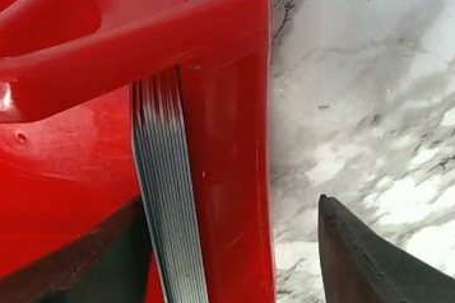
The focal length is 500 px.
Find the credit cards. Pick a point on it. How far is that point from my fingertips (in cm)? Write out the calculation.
Where the fingertips would meet: pixel (237, 209), depth ≈ 14.9 cm
Credit cards: pixel (172, 217), depth ≈ 12.9 cm
Forward = object depth - fingertip depth = 12.9 - 14.9 = -2.0 cm
Right of the fingertips ≈ -1.6 cm
Down from the fingertips ≈ -0.1 cm
Straight-line distance = sqrt(forward^2 + right^2 + down^2) = sqrt((-2.0)^2 + (-1.6)^2 + (-0.1)^2) = 2.6 cm
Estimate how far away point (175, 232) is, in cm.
13.2
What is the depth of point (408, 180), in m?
0.188
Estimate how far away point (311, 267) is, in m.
0.216
